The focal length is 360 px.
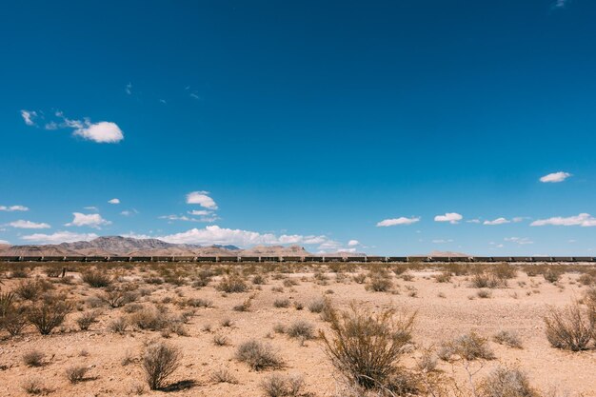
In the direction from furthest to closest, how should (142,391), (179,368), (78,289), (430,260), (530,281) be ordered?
(430,260), (530,281), (78,289), (179,368), (142,391)

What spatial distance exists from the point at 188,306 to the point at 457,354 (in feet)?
38.3

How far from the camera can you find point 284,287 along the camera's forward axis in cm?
2389

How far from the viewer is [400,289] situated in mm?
22219

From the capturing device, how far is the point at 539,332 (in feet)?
37.4

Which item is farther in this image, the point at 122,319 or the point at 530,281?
the point at 530,281

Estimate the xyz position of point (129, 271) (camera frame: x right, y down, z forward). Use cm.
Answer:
(-1770, 772, 3744)

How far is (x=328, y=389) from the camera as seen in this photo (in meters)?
7.04

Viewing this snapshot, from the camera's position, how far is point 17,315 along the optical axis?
37.6 feet

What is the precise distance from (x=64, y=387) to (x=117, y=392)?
1143 mm

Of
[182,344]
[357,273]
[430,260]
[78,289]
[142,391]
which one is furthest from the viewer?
[430,260]

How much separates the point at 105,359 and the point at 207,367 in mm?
2628

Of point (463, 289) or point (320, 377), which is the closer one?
point (320, 377)

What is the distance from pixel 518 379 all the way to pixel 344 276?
24875 millimetres

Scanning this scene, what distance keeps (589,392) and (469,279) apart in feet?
79.5

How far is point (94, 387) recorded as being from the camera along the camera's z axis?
7164mm

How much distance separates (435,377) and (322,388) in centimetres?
234

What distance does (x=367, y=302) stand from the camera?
17.4 metres

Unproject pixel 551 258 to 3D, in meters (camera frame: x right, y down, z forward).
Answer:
(46.75, 11.05, 65.50)

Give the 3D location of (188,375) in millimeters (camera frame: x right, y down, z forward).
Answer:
(-2450, 3979, 7988)

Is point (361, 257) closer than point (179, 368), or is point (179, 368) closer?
point (179, 368)

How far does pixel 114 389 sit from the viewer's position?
23.1 feet

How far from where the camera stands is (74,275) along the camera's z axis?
100ft
